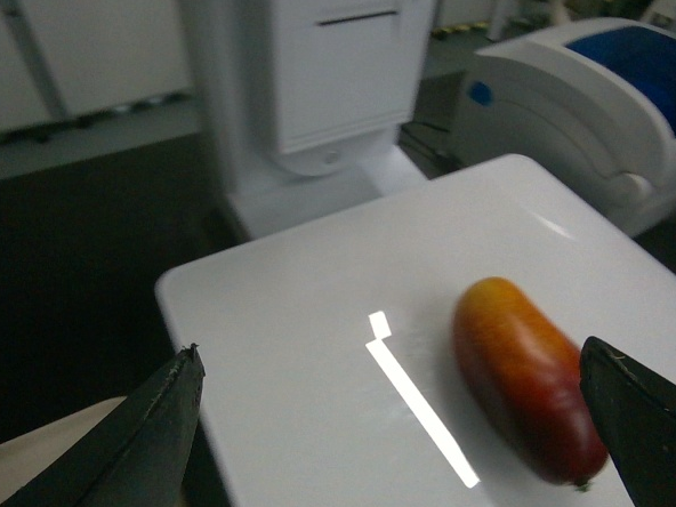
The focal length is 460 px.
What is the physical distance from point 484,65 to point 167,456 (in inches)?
18.88

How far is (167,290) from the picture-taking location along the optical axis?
0.314 meters

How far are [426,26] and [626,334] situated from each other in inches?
10.38

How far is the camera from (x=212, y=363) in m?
0.280

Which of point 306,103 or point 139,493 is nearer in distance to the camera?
point 139,493

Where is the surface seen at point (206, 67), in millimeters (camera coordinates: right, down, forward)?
(-93, -132, 331)

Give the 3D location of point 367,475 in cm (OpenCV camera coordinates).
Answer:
(1.6, 11.9, 24.1)

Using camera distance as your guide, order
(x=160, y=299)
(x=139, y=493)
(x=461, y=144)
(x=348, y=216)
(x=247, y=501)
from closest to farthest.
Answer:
(x=139, y=493)
(x=247, y=501)
(x=160, y=299)
(x=348, y=216)
(x=461, y=144)

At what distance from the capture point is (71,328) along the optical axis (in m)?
0.389

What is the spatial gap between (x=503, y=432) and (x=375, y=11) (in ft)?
0.887

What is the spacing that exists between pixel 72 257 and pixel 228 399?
0.271 meters

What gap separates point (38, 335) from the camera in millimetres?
384

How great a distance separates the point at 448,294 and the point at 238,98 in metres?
0.209

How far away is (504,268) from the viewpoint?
34.8cm

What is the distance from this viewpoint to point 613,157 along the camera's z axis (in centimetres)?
38.5

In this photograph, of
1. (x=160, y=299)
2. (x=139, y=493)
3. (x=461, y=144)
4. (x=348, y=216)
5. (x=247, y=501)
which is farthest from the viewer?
(x=461, y=144)

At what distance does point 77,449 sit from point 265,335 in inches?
8.91

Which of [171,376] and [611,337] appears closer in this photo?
[171,376]

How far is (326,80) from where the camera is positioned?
0.325m

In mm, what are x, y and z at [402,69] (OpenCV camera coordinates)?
(50, -141, 352)

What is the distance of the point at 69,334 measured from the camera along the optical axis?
0.385 meters

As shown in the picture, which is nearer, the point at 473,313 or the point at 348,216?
the point at 473,313

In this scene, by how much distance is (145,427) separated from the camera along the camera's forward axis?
0.251 feet
